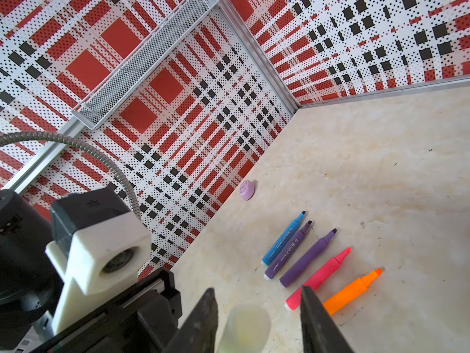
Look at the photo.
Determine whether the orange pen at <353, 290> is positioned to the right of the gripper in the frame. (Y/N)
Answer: Y
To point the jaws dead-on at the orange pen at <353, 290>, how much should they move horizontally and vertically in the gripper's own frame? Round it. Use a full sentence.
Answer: The in-plane displacement from the gripper axis to the orange pen at <353, 290> amounts to 12 centimeters right and 14 centimeters down.
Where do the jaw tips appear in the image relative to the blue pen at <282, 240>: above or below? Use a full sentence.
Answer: In the image, the jaw tips are below the blue pen at <282, 240>.
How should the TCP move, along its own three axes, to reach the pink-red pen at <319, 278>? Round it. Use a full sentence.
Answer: In the gripper frame, the offset from the fingertips to the pink-red pen at <319, 278> is 9 centimeters right, 16 centimeters down and 15 centimeters forward.
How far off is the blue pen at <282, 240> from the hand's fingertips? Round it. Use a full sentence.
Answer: The straight-line distance between the gripper tips and the blue pen at <282, 240> is 30 centimeters.
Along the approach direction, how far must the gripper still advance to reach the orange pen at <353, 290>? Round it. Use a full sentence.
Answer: The remaining forward travel before the fingers are even with the orange pen at <353, 290> is 12 centimeters.
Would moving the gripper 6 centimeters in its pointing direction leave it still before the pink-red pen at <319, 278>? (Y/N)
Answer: Y
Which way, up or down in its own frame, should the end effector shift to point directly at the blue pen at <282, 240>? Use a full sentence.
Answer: To aim directly at the blue pen at <282, 240>, the end effector must shift, in its own frame, down.
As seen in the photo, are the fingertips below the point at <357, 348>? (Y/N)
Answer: N.
